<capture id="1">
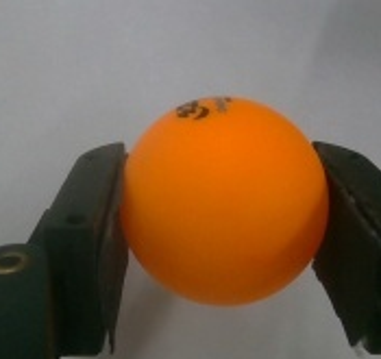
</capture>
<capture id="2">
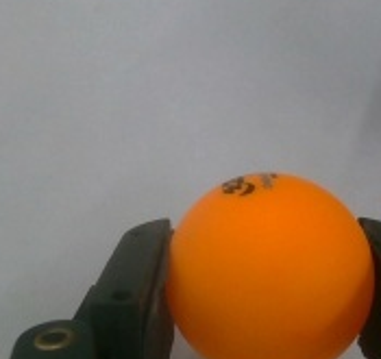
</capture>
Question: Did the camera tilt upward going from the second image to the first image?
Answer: no

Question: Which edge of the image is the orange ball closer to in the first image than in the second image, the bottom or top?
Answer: top

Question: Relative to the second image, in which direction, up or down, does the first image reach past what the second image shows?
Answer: down

